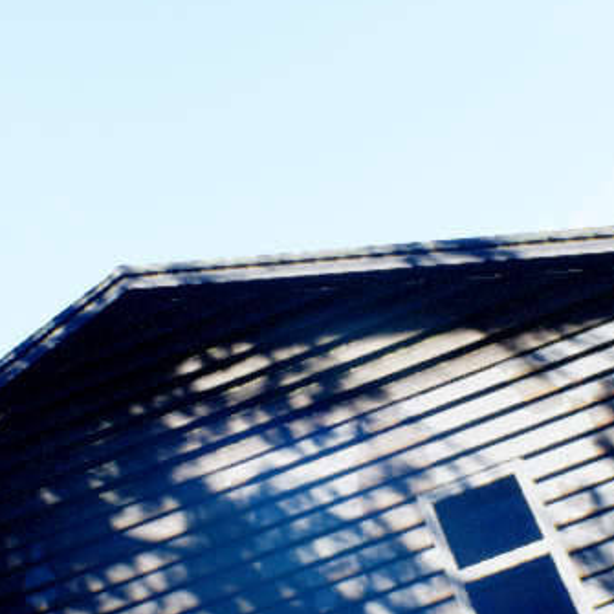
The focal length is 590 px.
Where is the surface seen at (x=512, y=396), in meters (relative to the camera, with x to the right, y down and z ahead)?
(1.98, 0.89, 5.49)

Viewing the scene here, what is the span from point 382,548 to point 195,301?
11.0 ft

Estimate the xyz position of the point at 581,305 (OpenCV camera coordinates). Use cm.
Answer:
(274, 1, 578)

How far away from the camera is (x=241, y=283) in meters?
6.12

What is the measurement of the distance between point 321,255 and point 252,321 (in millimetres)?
1117

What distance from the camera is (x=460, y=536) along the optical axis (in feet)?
45.8

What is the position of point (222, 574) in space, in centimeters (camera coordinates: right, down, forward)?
(-80, 254, 525)

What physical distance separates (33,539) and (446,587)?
162 inches

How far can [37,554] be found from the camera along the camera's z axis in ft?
18.7

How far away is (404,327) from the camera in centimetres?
604

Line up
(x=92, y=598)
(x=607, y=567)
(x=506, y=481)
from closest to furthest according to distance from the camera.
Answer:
(x=607, y=567) < (x=92, y=598) < (x=506, y=481)

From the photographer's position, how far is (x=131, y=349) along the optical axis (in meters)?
6.56

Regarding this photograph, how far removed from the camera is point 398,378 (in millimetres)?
5799

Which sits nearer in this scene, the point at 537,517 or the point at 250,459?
the point at 537,517

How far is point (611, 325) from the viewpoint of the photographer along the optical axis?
562 cm

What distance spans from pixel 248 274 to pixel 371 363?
60.5 inches

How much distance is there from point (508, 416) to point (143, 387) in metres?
3.78

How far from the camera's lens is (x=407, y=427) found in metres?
5.55

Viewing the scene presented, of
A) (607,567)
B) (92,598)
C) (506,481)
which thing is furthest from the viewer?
(506,481)

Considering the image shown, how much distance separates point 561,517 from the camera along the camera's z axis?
490 centimetres

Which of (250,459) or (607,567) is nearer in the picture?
(607,567)

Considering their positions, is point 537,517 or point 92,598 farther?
point 92,598

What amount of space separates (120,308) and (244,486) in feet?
8.01
